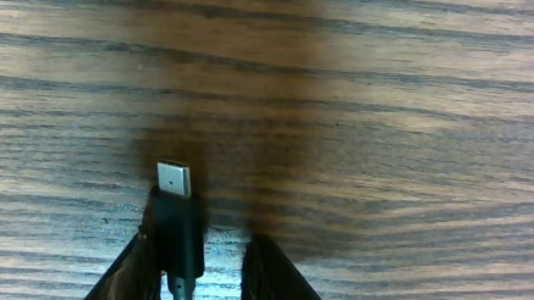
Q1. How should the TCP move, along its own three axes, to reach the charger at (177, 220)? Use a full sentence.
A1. In the end effector's own frame, reaching the charger at (177, 220) takes a move of 0.8 cm left, 1.2 cm up and 0.2 cm back.

